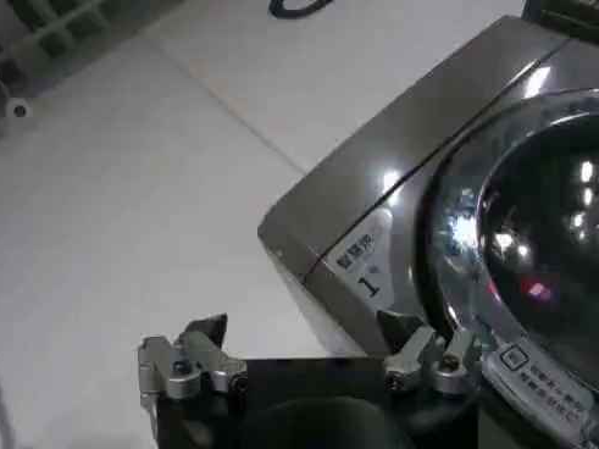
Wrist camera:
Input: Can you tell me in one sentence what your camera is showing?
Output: My gripper is near the corner of a shiny silver-grey appliance with a round, dark, glossy part ringed in chrome, and there is a pale surface beside it.
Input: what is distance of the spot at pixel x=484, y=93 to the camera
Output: 27 in
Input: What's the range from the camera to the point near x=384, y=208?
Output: 25 in
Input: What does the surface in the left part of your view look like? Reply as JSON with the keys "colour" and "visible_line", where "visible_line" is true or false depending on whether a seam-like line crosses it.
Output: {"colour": "white", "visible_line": true}
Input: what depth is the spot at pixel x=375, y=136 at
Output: 28 in
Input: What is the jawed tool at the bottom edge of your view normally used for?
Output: Gripping and holding objects
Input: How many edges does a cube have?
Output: Twelve edges
